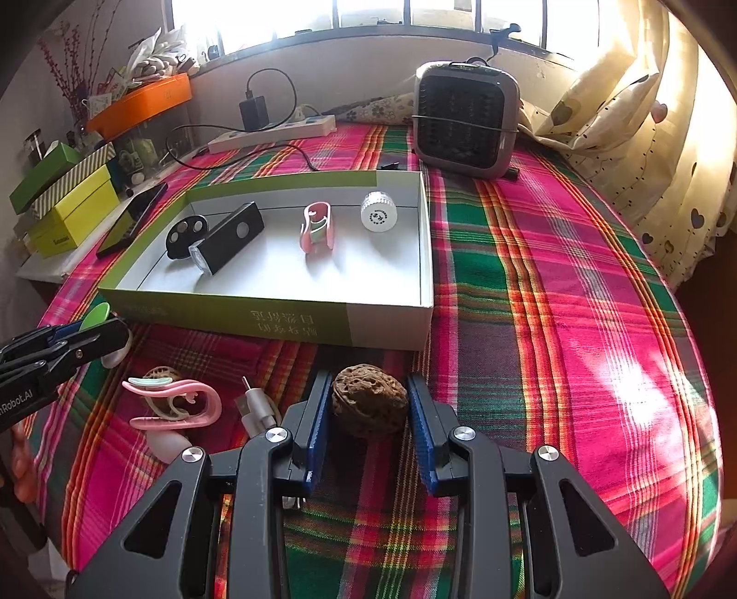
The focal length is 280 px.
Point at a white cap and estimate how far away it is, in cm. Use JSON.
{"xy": [377, 208], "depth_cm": 19.6}
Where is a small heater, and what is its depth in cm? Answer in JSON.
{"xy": [466, 107], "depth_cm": 22.3}
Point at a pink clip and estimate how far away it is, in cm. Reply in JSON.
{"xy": [316, 229], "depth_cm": 19.7}
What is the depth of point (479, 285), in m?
0.17
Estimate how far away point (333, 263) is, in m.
0.19
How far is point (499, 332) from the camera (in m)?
0.15
